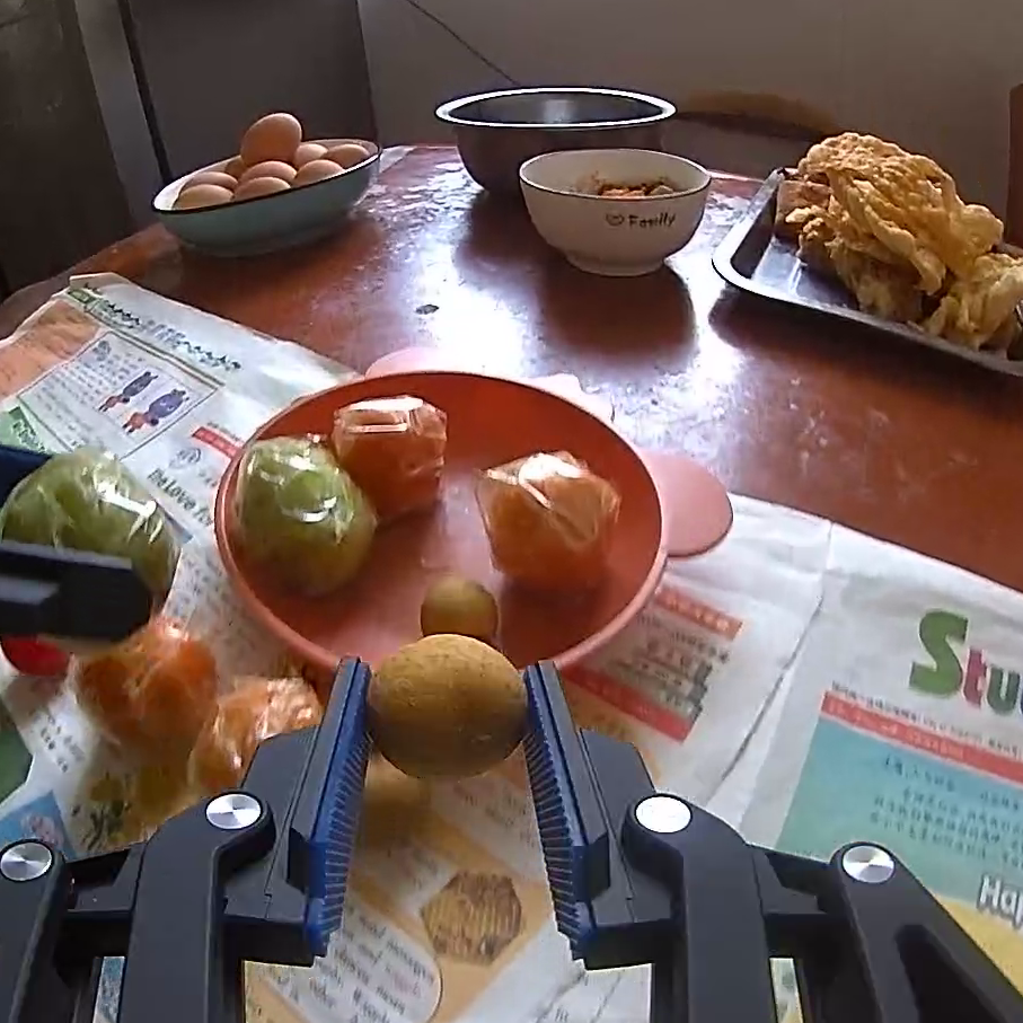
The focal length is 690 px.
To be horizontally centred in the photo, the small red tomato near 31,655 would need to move right.
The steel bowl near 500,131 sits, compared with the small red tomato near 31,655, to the right in the photo.
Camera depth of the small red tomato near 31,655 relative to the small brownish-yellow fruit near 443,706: farther.
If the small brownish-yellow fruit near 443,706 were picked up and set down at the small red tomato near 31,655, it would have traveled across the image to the left.
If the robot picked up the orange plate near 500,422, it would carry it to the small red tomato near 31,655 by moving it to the left in the frame.
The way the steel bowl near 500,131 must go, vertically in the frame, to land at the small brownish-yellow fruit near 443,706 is down.
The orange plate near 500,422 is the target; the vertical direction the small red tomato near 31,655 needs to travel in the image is up.
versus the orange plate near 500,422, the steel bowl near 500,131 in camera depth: farther
